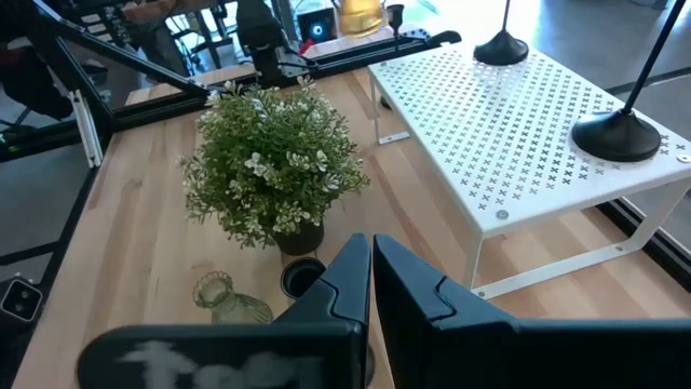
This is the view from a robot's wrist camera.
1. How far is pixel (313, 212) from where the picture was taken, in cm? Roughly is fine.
34 centimetres
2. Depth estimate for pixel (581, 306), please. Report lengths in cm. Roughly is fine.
37 centimetres
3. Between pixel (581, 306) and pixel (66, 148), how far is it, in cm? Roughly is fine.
98 centimetres
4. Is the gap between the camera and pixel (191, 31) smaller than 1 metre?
no
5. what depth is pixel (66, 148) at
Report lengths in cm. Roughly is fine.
77 centimetres
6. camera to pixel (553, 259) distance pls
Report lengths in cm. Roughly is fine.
41 centimetres
